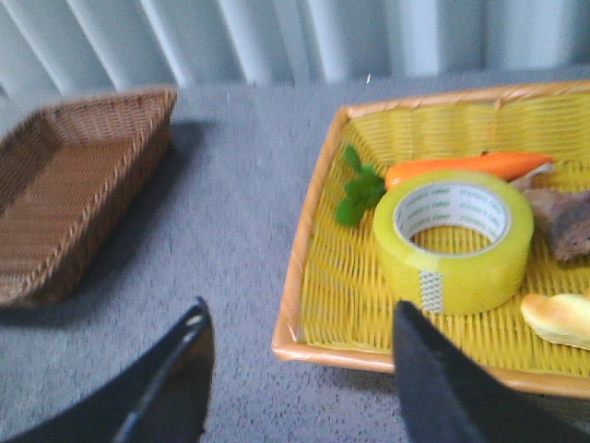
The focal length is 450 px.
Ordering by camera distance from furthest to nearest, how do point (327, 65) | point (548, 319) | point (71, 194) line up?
point (327, 65)
point (71, 194)
point (548, 319)

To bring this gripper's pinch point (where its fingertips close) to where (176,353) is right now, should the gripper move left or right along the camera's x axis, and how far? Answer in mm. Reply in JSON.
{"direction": "left", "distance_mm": 25}

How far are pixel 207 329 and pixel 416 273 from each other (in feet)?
0.816

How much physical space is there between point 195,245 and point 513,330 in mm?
302

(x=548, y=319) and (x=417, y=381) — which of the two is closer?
(x=417, y=381)

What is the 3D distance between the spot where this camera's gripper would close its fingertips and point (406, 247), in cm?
23.3

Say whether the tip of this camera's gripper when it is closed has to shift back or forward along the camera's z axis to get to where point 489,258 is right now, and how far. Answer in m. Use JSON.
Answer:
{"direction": "forward", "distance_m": 0.194}

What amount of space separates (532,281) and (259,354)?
22.0 cm

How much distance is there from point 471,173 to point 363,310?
144mm

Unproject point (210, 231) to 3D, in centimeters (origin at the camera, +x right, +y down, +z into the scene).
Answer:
(-8.7, 2.2, 48.7)

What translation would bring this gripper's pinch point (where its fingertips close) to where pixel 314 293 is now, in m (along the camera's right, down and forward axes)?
(0.014, 0.028, 0.215)

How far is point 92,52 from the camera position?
805 millimetres

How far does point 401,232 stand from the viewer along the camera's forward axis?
360 millimetres

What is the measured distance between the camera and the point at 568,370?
29.7 cm

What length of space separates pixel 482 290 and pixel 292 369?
15.2 centimetres

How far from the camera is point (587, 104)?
1.310 ft

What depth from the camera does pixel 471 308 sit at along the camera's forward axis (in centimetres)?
33.5

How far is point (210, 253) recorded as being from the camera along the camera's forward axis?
1.518 feet

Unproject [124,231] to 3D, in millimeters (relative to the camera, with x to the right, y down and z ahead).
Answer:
(-189, 23, 516)

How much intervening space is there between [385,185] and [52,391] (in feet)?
1.114

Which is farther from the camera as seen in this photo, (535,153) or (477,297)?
(535,153)

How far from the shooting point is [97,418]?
6.7 centimetres

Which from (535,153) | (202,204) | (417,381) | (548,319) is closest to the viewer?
(417,381)

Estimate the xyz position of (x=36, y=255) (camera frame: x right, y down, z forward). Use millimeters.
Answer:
(-281, 49, 502)

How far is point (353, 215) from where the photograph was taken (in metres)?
0.398

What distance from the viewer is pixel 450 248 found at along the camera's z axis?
390 millimetres
